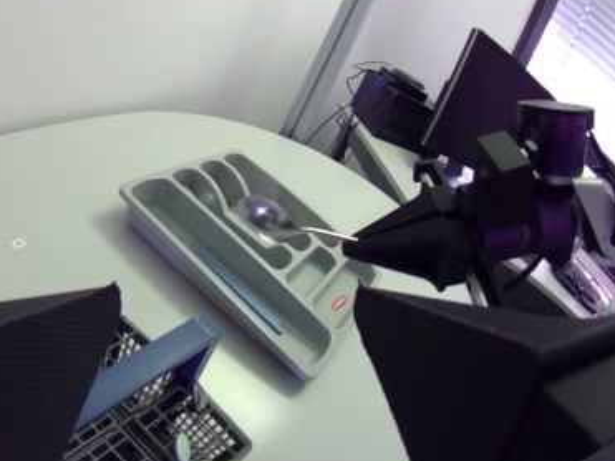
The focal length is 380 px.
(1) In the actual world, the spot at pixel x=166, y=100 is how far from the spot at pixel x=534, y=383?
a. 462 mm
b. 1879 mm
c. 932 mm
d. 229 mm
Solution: c. 932 mm
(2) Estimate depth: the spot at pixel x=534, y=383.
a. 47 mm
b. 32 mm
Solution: a. 47 mm
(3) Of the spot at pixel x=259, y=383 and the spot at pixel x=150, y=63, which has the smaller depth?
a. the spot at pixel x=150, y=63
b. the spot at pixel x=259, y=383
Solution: b. the spot at pixel x=259, y=383
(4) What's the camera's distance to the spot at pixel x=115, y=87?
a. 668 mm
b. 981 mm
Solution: a. 668 mm
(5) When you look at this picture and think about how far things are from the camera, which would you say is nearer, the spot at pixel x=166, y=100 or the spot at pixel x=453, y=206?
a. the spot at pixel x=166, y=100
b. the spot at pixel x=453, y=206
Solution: b. the spot at pixel x=453, y=206
